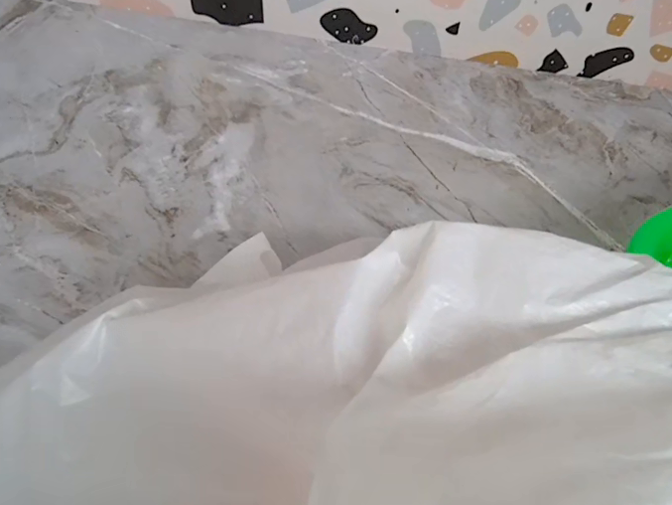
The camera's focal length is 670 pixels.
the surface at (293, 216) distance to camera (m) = 0.43
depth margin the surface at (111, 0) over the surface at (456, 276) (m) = 0.35
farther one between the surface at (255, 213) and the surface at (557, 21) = surface at (557, 21)
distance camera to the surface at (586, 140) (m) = 0.57
